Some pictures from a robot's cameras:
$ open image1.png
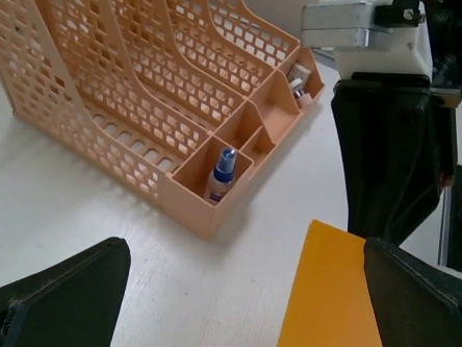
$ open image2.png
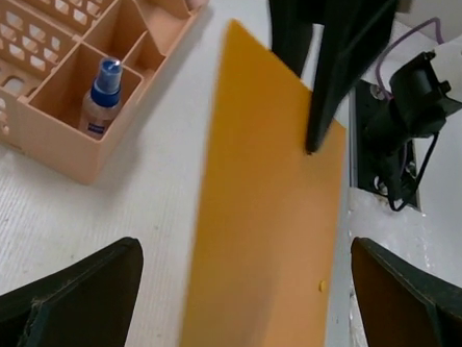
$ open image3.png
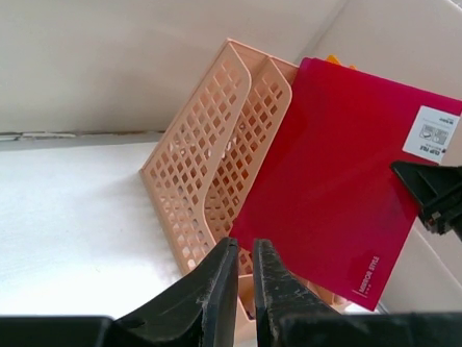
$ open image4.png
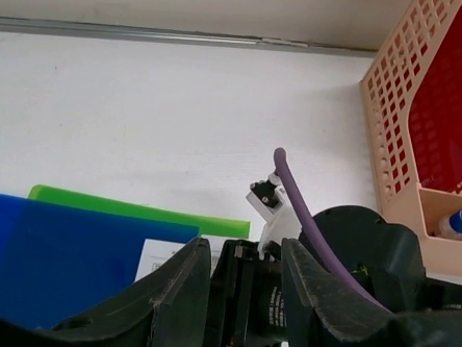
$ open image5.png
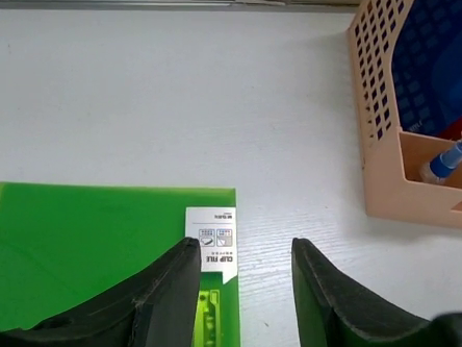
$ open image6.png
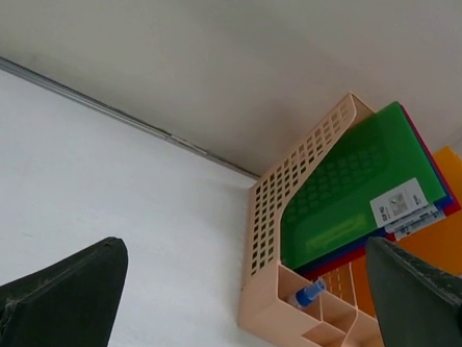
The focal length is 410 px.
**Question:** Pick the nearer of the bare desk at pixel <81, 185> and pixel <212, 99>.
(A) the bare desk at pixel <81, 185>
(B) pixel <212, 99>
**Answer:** A

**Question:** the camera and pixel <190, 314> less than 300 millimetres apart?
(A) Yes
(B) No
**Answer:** B

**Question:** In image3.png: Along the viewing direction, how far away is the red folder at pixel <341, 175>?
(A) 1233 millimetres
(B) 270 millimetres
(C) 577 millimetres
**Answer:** C

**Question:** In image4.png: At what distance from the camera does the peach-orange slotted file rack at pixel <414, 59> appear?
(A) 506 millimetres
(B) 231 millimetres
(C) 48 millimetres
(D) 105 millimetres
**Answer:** A

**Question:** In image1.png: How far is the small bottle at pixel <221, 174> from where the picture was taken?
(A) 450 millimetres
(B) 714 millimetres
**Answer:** A

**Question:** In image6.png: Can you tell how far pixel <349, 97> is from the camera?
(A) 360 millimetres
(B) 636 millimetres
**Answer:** B

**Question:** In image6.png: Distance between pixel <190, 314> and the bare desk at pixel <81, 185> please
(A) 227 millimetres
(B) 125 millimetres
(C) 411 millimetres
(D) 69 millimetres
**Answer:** A

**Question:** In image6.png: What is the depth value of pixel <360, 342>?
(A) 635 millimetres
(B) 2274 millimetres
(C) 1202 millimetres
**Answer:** A

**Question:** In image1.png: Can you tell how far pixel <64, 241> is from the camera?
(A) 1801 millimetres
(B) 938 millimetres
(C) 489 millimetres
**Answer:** C

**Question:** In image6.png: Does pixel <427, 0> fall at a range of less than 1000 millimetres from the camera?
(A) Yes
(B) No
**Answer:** A

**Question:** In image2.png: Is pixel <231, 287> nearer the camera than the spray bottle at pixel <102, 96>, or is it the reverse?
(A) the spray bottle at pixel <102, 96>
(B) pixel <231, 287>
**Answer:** B

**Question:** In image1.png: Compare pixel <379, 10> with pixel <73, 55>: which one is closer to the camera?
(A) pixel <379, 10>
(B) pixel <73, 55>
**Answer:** A

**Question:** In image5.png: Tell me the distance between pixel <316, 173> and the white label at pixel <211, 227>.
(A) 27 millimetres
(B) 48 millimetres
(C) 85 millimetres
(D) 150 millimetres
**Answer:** D

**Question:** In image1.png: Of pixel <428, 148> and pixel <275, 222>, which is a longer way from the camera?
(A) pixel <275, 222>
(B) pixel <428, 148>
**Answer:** A

